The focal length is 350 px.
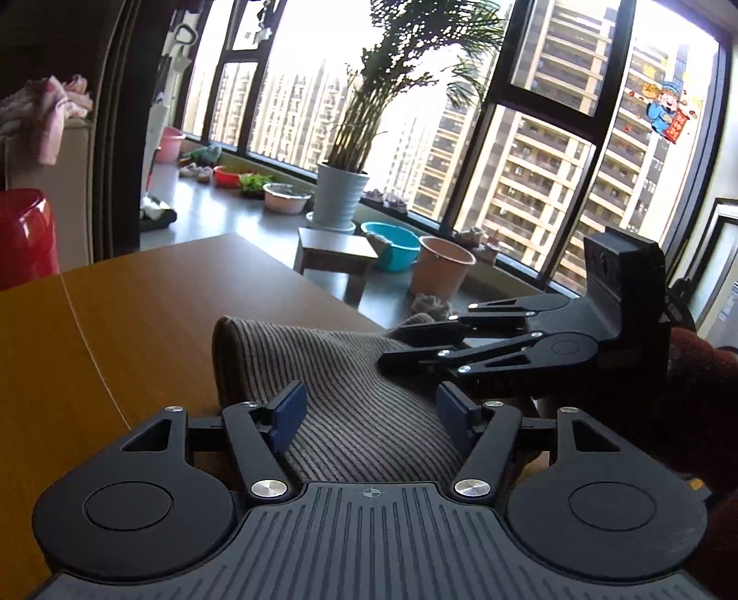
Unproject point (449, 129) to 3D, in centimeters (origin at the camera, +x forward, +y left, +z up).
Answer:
(181.1, -46.7, 103.3)

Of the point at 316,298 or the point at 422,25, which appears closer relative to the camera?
the point at 316,298

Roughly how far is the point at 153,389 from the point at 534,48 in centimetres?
216.3

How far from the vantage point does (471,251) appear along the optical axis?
1872 mm

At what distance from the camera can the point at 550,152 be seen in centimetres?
159.1

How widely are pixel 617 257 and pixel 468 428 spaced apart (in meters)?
0.13

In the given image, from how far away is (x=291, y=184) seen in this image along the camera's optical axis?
7.984 ft

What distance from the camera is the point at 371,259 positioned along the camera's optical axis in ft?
4.59

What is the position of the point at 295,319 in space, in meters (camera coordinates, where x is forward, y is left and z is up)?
(0.334, 0.073, -0.014)

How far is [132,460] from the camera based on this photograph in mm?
58

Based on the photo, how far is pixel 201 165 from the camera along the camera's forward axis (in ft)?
8.89

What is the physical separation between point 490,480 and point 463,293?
182.6 cm

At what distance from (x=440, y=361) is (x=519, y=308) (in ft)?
0.31

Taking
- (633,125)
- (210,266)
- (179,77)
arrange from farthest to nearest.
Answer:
(179,77)
(633,125)
(210,266)

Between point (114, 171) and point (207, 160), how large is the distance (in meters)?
2.01

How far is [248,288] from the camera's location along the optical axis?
1.166ft

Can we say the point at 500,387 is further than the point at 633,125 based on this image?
No

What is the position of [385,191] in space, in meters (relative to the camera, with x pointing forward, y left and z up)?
(2.151, -0.102, 0.734)

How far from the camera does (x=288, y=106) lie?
2385 millimetres

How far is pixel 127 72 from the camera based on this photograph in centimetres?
76.3

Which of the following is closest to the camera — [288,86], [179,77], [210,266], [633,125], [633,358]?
[633,358]

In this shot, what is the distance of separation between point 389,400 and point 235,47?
3569mm

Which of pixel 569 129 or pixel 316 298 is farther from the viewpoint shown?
pixel 569 129
